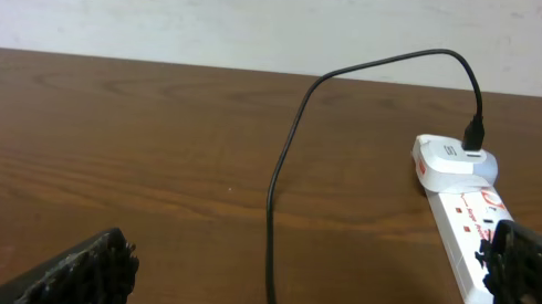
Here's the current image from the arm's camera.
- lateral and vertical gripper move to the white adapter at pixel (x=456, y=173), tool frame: 14 centimetres right, 10 centimetres down.
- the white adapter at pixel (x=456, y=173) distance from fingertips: 28 centimetres.
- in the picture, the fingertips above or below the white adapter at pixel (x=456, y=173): Below.
